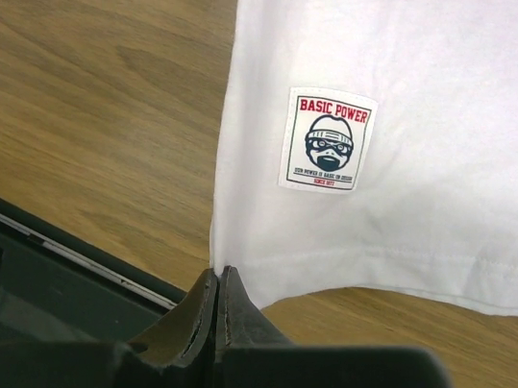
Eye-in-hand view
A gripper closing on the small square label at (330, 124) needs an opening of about 4 cm.
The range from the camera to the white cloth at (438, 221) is 18 cm.
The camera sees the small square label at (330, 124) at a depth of 17 cm.
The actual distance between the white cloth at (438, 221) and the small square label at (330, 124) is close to 7 cm.
